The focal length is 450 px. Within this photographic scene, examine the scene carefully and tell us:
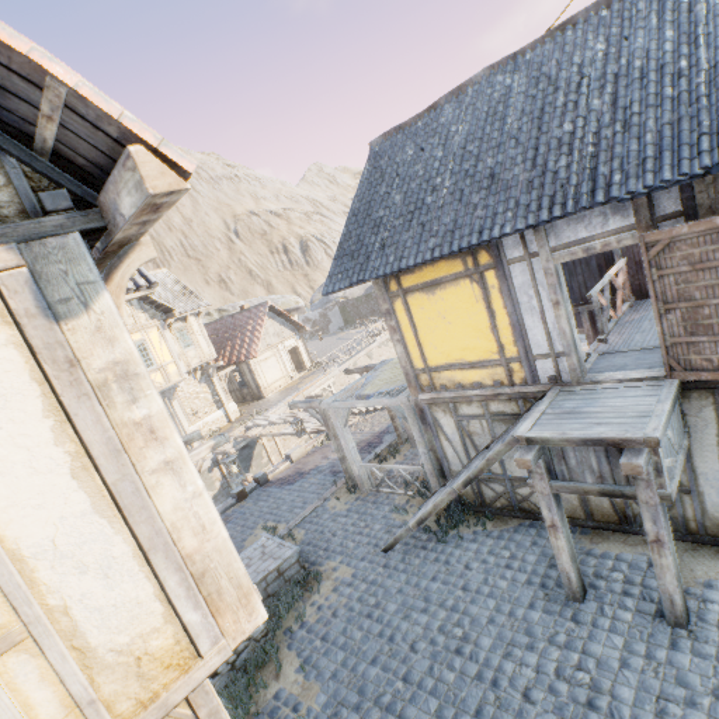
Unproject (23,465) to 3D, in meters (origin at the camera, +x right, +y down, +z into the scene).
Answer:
(-1.89, 0.60, 2.49)

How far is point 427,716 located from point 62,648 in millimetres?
5744

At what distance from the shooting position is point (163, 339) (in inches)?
845

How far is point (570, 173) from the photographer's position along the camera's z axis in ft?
21.7

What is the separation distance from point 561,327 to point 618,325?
3.66 meters

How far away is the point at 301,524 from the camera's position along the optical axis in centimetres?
1266

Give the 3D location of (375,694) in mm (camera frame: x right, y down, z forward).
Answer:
(259, 5259, 6817)

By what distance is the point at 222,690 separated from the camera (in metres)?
7.92

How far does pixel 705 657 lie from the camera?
5.72 m

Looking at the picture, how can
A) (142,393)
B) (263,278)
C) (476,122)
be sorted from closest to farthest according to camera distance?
1. (142,393)
2. (476,122)
3. (263,278)

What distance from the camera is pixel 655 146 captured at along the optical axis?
233 inches

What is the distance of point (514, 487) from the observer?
942 cm

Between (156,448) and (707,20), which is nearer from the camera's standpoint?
(156,448)

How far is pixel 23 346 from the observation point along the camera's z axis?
100 inches

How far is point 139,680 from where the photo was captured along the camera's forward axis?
2762 mm

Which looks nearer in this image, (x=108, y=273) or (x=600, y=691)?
(x=108, y=273)

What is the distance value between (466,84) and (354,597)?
36.2 feet

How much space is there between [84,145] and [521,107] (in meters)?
7.94

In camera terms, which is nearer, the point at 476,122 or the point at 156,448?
the point at 156,448

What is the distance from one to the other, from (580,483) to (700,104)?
199 inches

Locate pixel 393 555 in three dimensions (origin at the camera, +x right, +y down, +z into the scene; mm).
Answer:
(781, 4416, 9916)

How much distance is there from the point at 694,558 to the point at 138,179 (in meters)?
9.20

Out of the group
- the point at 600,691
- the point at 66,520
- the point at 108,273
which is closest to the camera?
the point at 66,520
